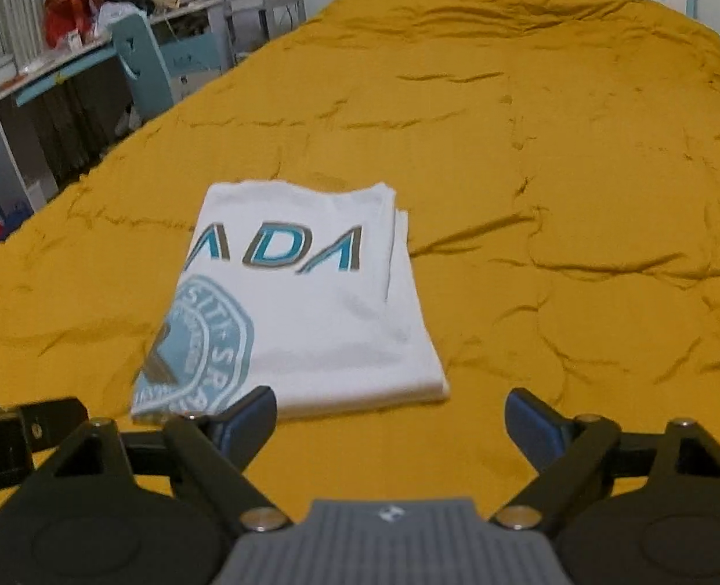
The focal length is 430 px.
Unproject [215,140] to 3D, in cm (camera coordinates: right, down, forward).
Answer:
(-27.3, -28.1, 75.7)

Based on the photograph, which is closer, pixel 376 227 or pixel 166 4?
pixel 376 227

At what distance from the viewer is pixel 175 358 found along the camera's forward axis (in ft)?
1.277

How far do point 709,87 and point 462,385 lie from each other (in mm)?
1332

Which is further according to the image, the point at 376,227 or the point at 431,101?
the point at 431,101

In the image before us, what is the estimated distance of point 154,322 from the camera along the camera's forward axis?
0.438 m

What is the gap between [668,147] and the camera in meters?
0.638

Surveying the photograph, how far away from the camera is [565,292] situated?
43.7 cm

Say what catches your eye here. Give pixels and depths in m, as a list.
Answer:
- bedspread (601, 306): 0.416 m

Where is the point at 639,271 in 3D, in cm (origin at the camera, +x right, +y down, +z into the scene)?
(32.9, -2.5, 44.6)

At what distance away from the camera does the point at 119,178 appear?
0.674 metres

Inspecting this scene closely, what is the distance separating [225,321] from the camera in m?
0.412

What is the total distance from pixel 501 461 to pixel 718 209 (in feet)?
1.713

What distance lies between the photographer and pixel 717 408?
0.297 metres

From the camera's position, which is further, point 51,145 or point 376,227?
point 51,145

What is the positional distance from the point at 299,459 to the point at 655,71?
1.446 meters

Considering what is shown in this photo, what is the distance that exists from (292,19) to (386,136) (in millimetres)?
1530

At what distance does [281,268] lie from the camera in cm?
46.4
